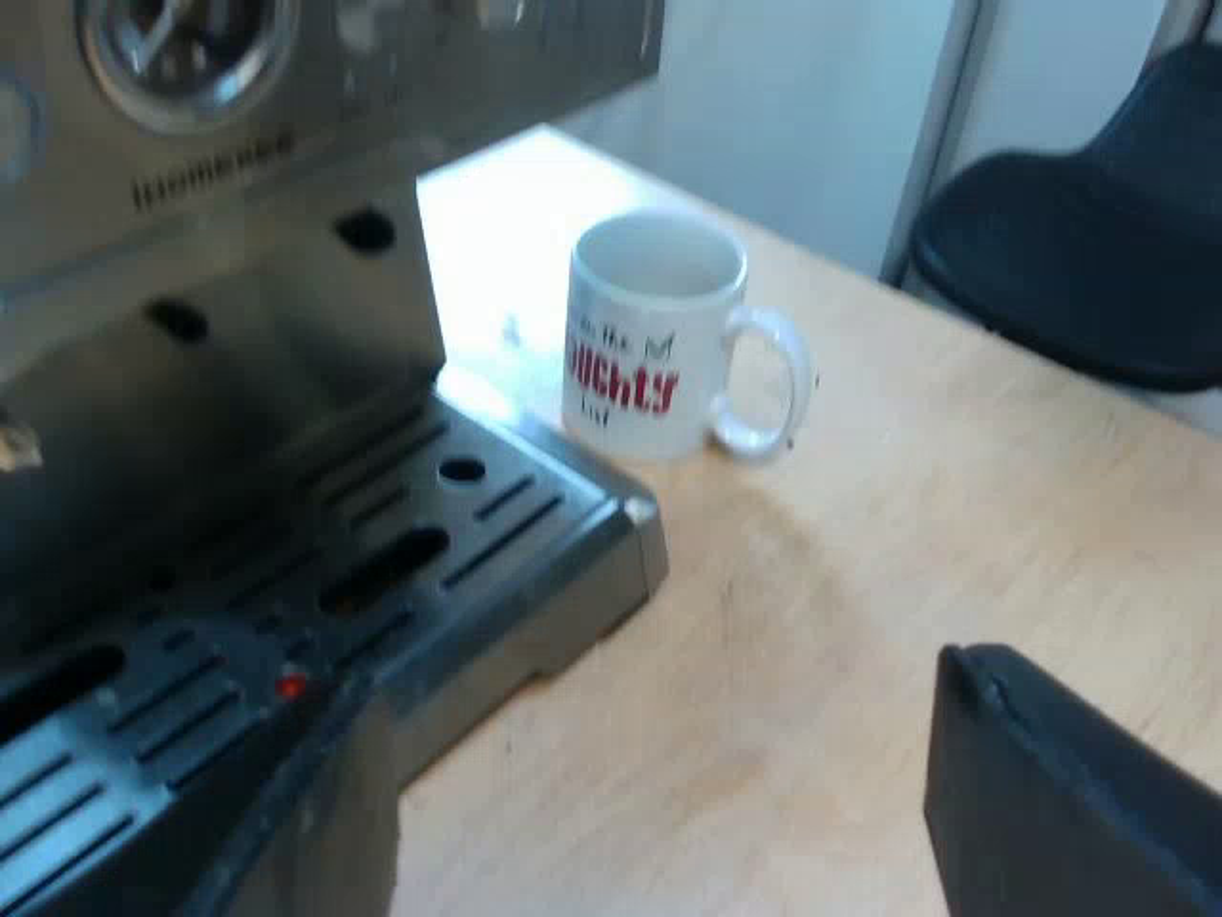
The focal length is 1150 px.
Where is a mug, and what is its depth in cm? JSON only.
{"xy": [659, 335], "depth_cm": 49.9}
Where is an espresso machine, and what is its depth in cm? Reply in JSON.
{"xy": [249, 478], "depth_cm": 44.2}
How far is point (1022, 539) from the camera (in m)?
0.541
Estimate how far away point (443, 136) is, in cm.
28.6
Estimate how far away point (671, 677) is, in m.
0.463
